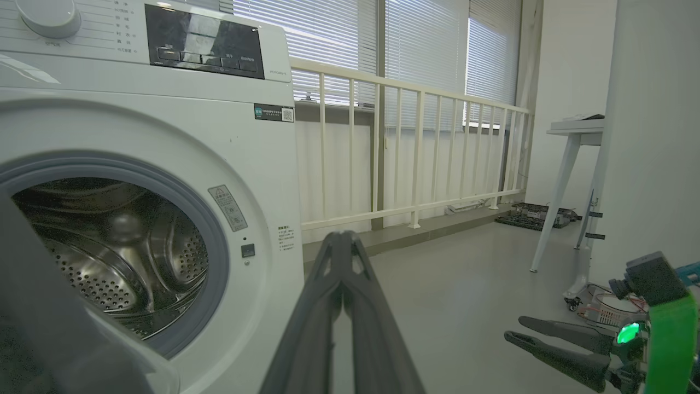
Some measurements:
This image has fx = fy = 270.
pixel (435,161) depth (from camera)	1780 millimetres
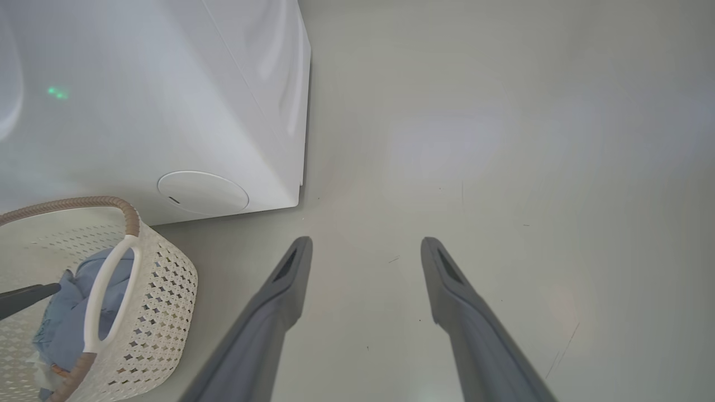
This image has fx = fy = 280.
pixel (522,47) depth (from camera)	500 millimetres
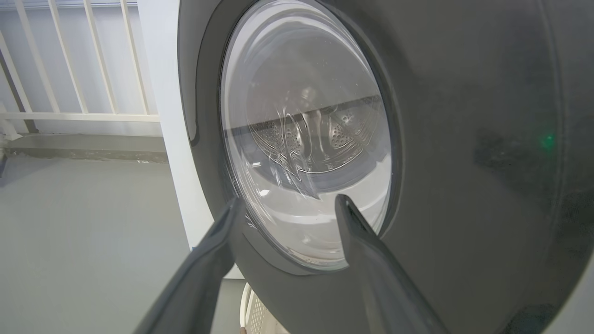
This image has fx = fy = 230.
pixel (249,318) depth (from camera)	414 millimetres
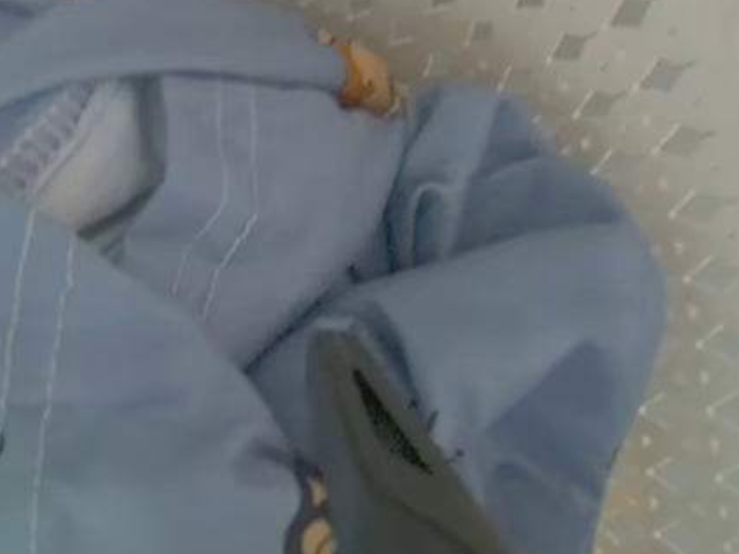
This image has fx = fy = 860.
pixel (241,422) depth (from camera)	119 millimetres
